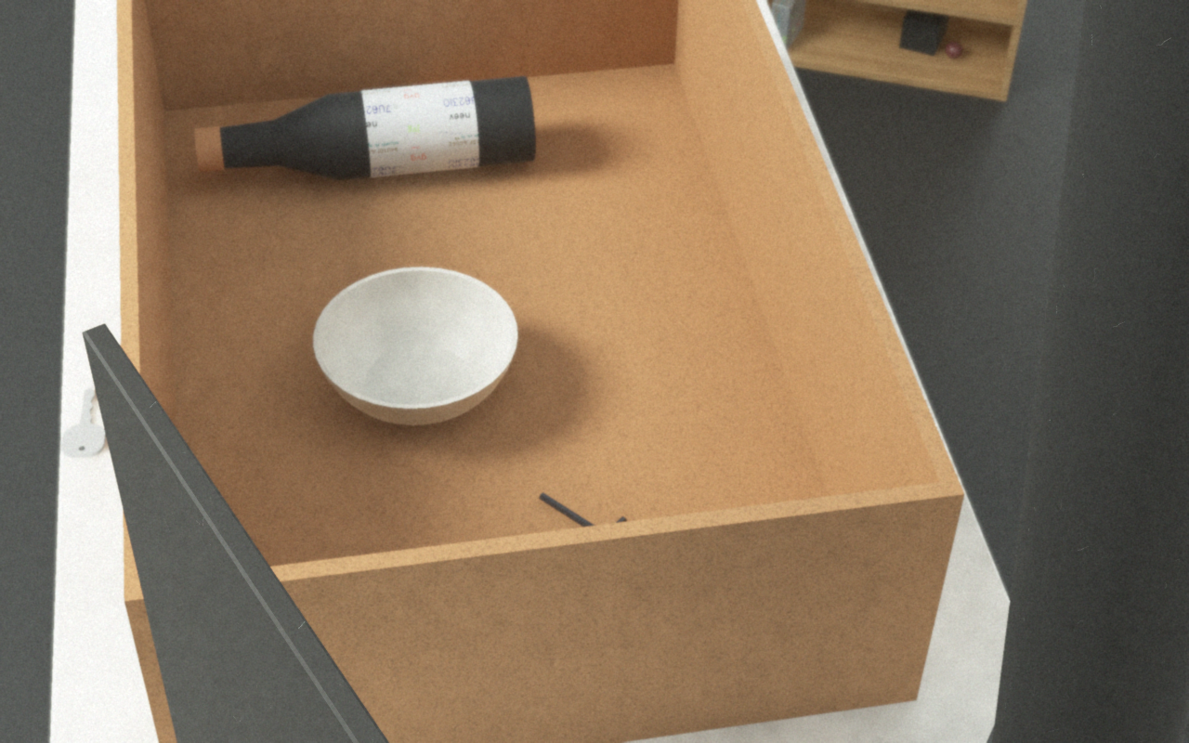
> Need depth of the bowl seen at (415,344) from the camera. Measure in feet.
4.0 ft.
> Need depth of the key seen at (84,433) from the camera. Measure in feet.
3.9 ft.
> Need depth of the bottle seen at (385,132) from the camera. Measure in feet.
4.3 ft.
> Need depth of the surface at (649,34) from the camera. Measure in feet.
4.7 ft.
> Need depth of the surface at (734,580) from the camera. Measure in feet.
3.1 ft.
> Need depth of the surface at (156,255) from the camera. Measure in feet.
3.9 ft.
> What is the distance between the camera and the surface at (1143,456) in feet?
1.9 ft.
